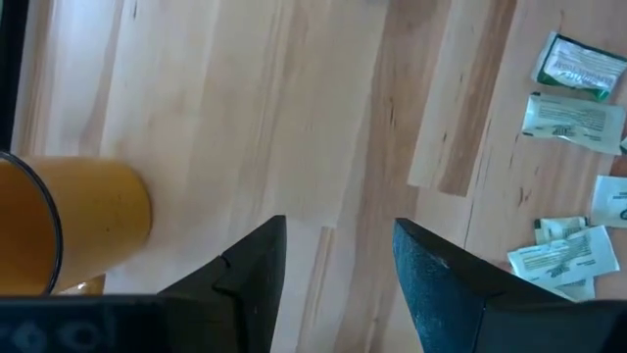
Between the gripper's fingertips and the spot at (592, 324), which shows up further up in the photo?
the gripper's fingertips
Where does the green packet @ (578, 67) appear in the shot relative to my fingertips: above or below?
above
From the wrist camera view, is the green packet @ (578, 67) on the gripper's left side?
no
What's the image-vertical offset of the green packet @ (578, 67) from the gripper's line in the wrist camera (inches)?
up 2.1
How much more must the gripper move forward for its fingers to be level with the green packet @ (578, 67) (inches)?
5.3
